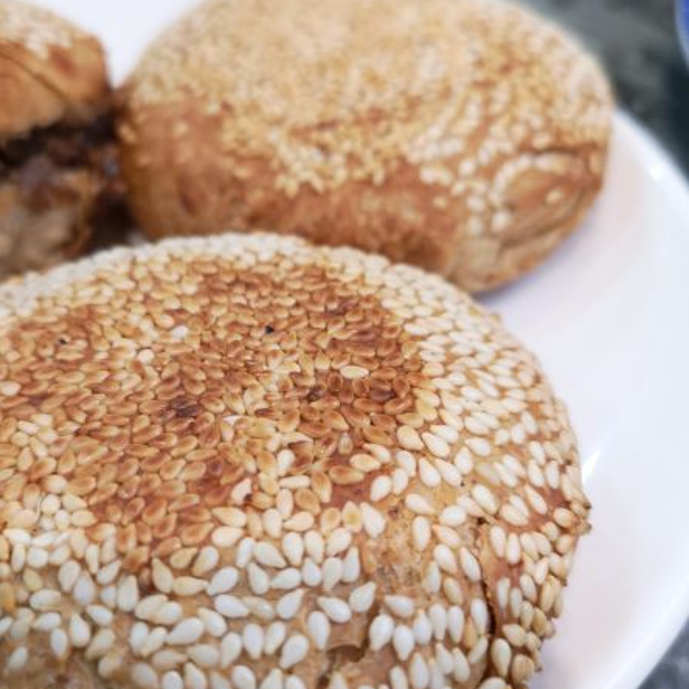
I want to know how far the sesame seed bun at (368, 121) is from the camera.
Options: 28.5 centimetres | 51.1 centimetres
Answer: 28.5 centimetres
